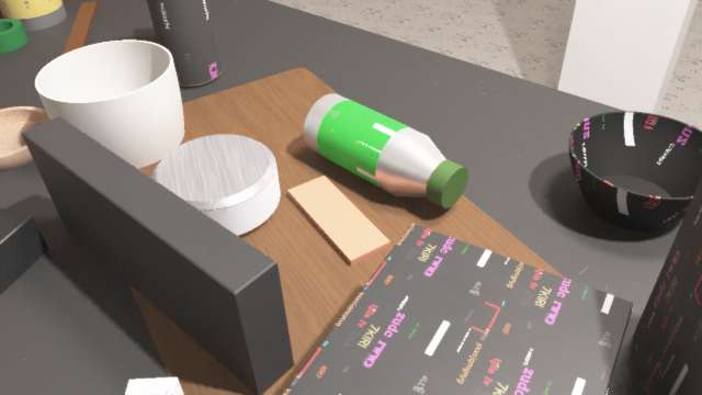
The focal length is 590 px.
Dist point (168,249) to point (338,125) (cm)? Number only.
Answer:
18
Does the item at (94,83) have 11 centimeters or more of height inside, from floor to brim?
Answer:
No
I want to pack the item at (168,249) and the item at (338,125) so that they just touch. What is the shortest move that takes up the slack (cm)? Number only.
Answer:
13
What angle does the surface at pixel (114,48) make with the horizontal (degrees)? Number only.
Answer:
90
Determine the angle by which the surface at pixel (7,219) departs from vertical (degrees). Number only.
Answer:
90
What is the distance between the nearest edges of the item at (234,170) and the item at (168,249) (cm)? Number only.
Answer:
2
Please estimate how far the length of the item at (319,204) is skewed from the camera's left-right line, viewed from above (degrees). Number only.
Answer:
58
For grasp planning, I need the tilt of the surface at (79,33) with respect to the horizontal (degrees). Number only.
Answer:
1
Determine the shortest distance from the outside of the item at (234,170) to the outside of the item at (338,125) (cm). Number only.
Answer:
3
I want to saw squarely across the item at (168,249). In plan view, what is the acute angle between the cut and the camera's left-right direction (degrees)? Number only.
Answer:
47
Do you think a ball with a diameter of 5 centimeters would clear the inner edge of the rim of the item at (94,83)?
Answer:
Yes
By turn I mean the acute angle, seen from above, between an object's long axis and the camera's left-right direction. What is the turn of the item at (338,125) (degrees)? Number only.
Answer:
44
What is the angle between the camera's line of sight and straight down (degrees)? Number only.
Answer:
50
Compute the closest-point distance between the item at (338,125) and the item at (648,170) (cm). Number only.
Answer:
7
